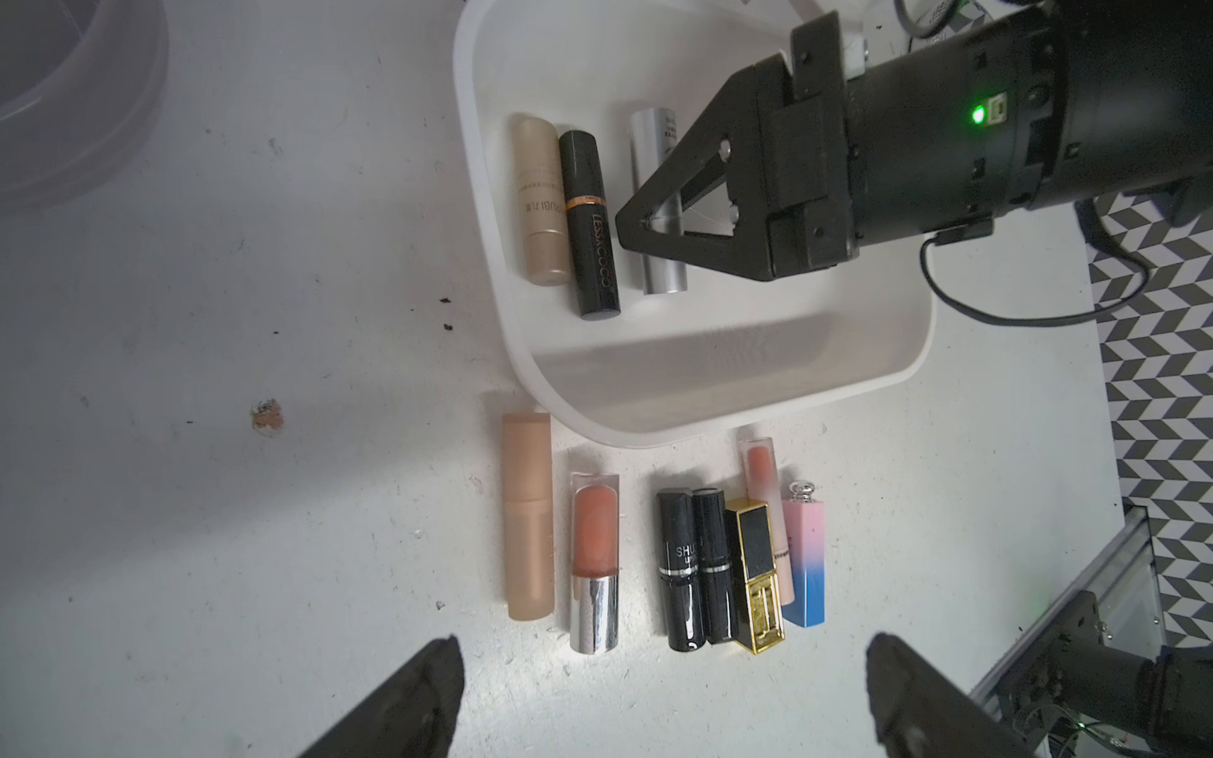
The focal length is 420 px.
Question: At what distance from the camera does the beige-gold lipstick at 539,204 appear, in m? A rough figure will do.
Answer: ~0.20 metres

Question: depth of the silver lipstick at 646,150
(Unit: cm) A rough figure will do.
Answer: ~22 centimetres

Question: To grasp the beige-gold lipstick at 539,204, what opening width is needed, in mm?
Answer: ~23 millimetres

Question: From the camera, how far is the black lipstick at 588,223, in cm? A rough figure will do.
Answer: ~21 centimetres

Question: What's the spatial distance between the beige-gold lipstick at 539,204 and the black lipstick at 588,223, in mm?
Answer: ~25 millimetres

